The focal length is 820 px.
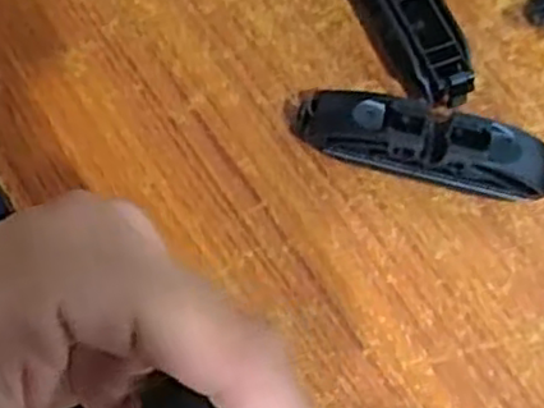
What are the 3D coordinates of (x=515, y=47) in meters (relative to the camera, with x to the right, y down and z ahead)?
(0.081, -0.052, 0.274)

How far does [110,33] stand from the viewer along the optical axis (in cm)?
27.1

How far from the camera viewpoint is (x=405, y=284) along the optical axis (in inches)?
9.54

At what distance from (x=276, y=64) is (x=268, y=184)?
1.67 inches

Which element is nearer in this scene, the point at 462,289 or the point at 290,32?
the point at 462,289

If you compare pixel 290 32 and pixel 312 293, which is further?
pixel 290 32

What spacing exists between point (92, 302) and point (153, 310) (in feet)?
0.034

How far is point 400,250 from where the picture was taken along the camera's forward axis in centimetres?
24.6

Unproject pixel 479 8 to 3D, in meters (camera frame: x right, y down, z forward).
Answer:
(0.071, -0.067, 0.280)

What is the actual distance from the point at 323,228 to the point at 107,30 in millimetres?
99

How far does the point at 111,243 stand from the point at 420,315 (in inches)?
4.89

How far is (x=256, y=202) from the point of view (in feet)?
0.824

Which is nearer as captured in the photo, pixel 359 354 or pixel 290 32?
pixel 359 354

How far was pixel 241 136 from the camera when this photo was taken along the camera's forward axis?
25.8cm

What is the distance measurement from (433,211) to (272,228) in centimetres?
4.9

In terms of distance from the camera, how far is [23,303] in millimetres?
137

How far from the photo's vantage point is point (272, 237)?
0.811 feet

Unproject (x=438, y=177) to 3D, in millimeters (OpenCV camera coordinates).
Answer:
(51, -8, 250)

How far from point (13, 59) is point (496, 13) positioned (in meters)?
0.162

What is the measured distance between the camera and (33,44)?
26.4 cm

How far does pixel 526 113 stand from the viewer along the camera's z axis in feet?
0.871
